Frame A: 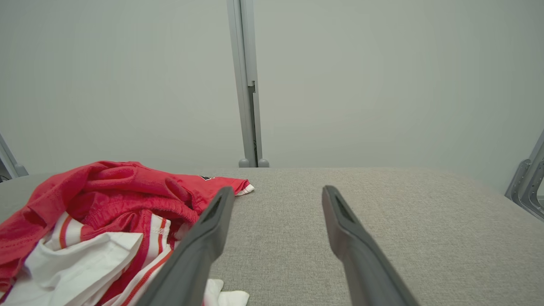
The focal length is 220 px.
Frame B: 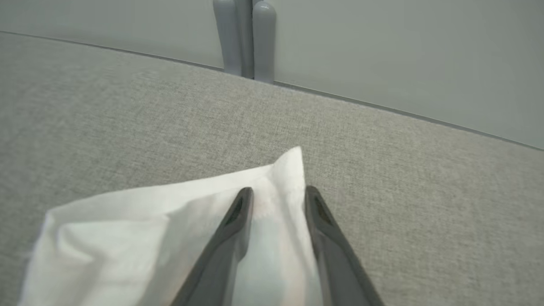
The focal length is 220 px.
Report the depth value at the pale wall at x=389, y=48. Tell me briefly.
Roughly 14.2 in from the viewpoint.

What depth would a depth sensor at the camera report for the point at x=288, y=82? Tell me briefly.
About 19.8 in from the camera.

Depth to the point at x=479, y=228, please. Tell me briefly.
Maybe 4.6 in.

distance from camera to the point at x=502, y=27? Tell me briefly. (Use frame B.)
Around 10.9 in.

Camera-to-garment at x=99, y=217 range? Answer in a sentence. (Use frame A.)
The garment at x=99, y=217 sits about 7.0 in away.

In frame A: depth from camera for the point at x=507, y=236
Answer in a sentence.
It's roughly 10.2 in from the lens.

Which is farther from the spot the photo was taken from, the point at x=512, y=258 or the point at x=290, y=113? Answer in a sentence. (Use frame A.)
The point at x=290, y=113 lies farther out.

